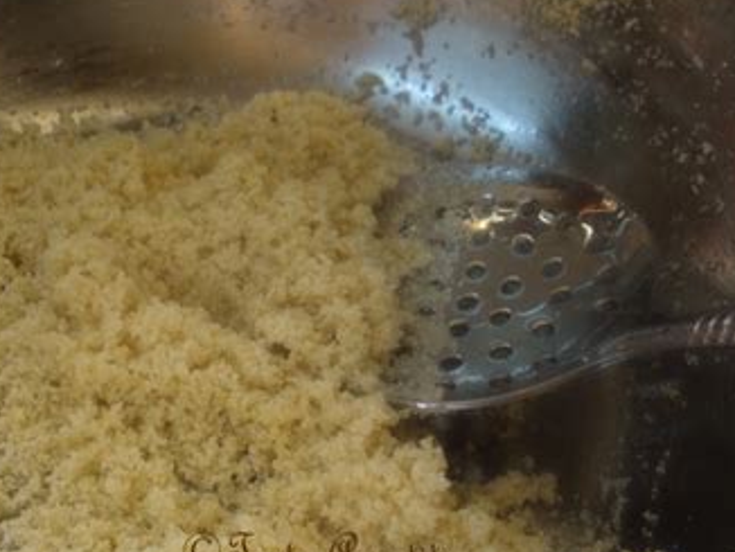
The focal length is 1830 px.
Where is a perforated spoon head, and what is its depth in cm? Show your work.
Position in the image: (519, 296)
Edges: (391, 399), (625, 208)
Span in the image = √((625 − 391)² + (399 − 208)²) = 302 px
True span ≈ 7.6 cm
Distance = focal length × true span / span in the image = 1830 × 7.6 / 302 = 46.1 cm
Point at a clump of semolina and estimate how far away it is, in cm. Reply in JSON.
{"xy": [190, 424], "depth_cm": 42.6}
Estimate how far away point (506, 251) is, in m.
0.47
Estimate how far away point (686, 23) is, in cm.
48.7
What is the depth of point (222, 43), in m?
0.53
